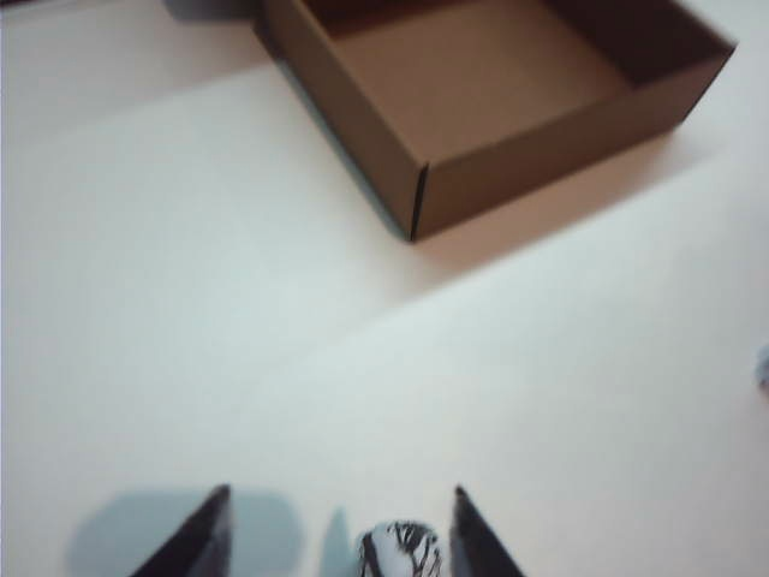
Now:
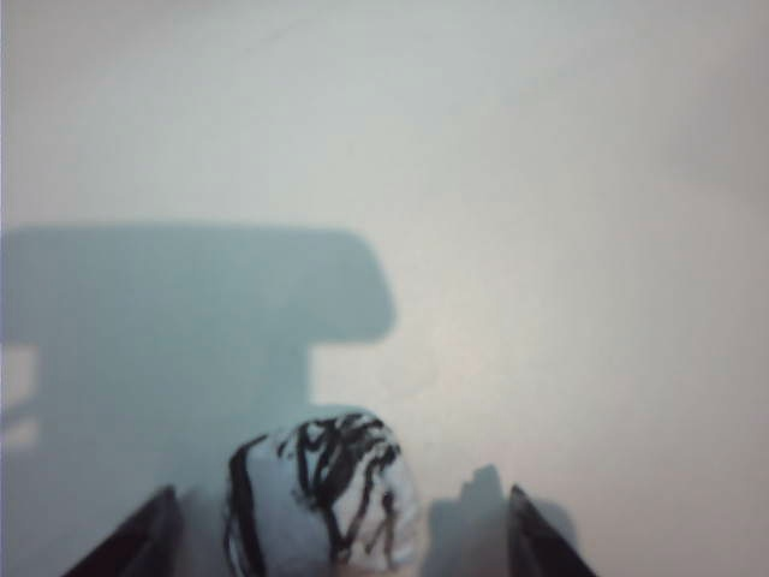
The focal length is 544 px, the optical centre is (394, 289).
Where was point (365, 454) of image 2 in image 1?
[427, 536]
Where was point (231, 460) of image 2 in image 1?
[363, 539]
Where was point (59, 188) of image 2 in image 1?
[283, 411]
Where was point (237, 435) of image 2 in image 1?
[359, 536]
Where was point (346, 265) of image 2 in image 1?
[412, 450]
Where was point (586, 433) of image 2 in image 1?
[534, 542]
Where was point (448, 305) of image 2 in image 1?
[461, 472]
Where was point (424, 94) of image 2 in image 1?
[447, 371]
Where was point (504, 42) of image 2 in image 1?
[482, 348]
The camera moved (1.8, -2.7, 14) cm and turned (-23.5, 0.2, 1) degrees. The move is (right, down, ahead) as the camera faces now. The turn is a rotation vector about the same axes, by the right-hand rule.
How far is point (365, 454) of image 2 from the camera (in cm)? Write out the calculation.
In image 1: (427, 536)
Lens distortion: small
Without the rotation = (427, 536) rotated by (23.5, -0.2, -1) degrees = (424, 297)
Shift in y = 297 - 454 = -157 px
Pixels from centre = 297 - 289 = 8 px
Depth = (focal length * move down - pixels from centre * move ahead) / shift = (544 * (-2.7) - 8 * 14) / (-157) = (-1468.8 - 112) / (-157) = -1580.8 / (-157) = 10.1 cm
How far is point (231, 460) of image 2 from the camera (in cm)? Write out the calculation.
In image 1: (363, 539)
Lens distortion: small
Without the rotation = (363, 539) rotated by (23.5, -0.2, -1) degrees = (366, 301)
Shift in y = 301 - 460 = -159 px
Pixels from centre = 301 - 289 = 12 px
Depth = (focal length * move down - pixels from centre * move ahead) / shift = (544 * (-2.7) - 12 * 14) / (-159) = (-1468.8 - 168) / (-159) = -1636.8 / (-159) = 10.3 cm
